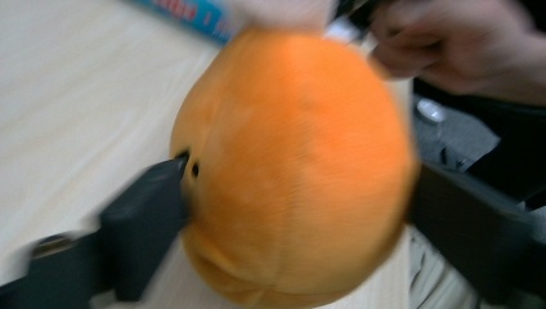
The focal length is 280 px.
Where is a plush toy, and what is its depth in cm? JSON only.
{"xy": [290, 131], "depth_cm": 7.2}
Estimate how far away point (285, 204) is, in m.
0.08
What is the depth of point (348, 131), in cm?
7.6
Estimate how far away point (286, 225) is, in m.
0.08
